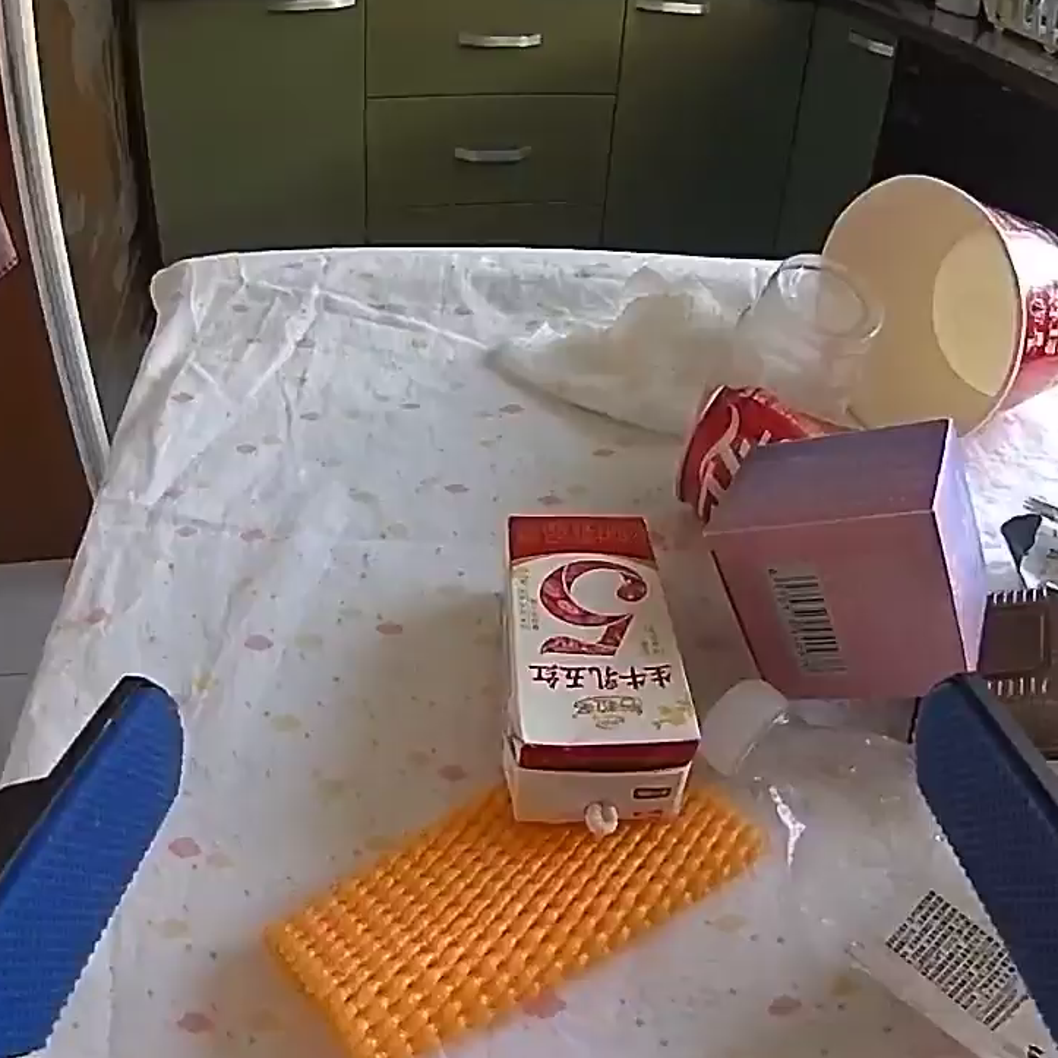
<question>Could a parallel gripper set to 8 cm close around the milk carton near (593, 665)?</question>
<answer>yes</answer>
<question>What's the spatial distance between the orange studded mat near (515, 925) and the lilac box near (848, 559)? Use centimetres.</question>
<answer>14.5 cm</answer>
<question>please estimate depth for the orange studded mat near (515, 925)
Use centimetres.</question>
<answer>21.9 cm</answer>
